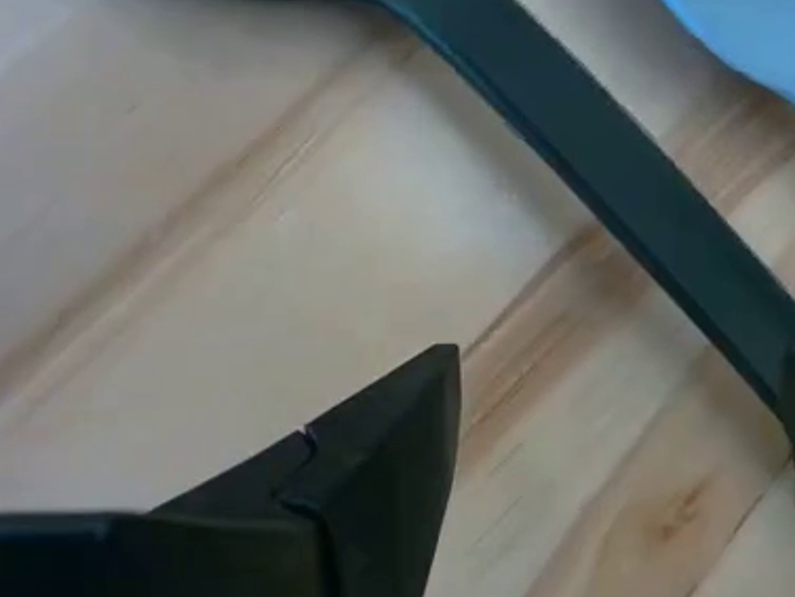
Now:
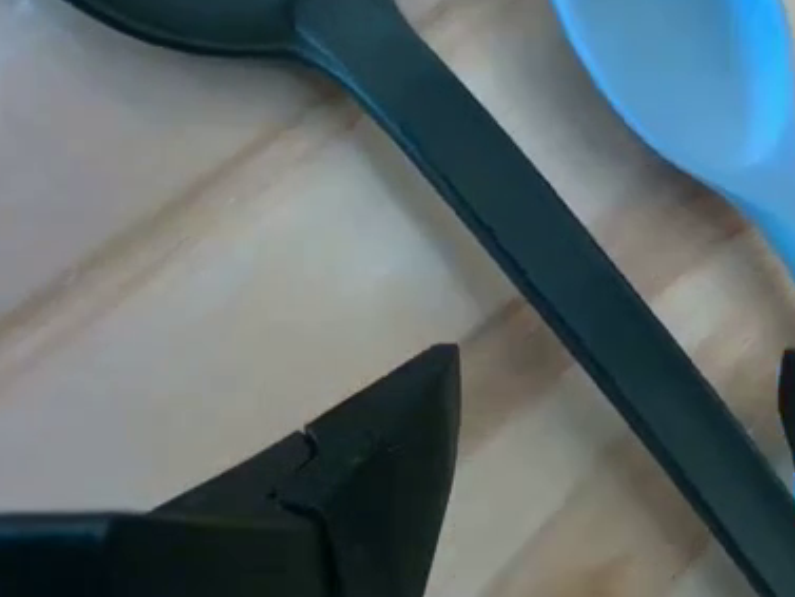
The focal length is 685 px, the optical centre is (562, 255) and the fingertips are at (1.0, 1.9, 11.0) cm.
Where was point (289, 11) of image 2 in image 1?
out of view
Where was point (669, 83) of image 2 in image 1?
out of view
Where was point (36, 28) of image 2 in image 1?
out of view
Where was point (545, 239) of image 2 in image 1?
[621, 158]
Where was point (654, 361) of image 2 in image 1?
[734, 278]
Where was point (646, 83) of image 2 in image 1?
out of view
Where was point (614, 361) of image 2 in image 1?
[693, 281]
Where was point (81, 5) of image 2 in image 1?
out of view
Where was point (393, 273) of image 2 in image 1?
[461, 213]
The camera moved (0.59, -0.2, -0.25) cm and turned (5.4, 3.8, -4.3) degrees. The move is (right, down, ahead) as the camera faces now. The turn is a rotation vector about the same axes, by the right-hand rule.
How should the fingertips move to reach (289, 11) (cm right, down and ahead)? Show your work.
Match in image 1: out of view, so can't triangulate
Depth by eye ≈ 11.7 cm
Right of the camera = (x - centre x) · depth / focal length = (289 - 562) · 11.7 / 685 = -4.7 cm
Down from the camera = (y - centre y) · depth / focal length = (11 - 255) · 11.7 / 685 = -4.2 cm
Offset = (right, down, depth) - fingertips = (-4.7, -4.2, 11.7) - (1.0, 1.9, 11.0) = (-5.7, -6.1, 0.7) cm
Would closing now pinch that exact spot? no
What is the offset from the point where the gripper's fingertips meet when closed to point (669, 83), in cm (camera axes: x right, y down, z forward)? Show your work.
Match in image 1: out of view, so can't triangulate
Depth by eye ≈ 14.5 cm
Right of the camera = (x - centre x) · depth / focal length = (669 - 562) · 14.5 / 685 = 2.3 cm
Down from the camera = (y - centre y) · depth / focal length = (83 - 255) · 14.5 / 685 = -3.6 cm
Offset = (right, down, depth) - fingertips = (2.3, -3.6, 14.5) - (1.0, 1.9, 11.0) = (1.3, -5.5, 3.5) cm
Would closing now pinch that exact spot? no
